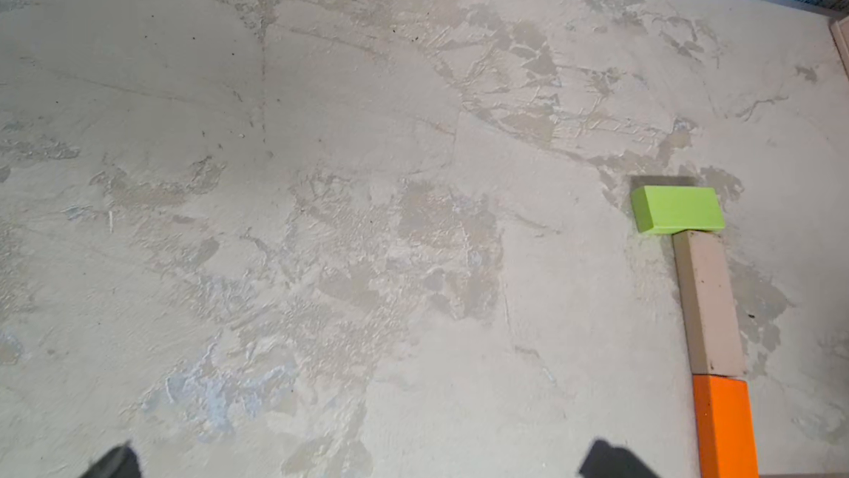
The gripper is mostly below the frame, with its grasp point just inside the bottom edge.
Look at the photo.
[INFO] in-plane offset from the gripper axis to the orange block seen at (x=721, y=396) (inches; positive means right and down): +8.4, +6.3
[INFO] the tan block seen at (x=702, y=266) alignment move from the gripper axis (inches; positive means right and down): +8.6, +4.2
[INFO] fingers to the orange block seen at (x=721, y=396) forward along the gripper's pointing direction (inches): 6.4
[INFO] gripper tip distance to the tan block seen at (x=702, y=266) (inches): 12.9
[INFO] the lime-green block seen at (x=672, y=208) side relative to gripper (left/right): right
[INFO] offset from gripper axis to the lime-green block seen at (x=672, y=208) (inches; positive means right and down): +8.0, +3.1
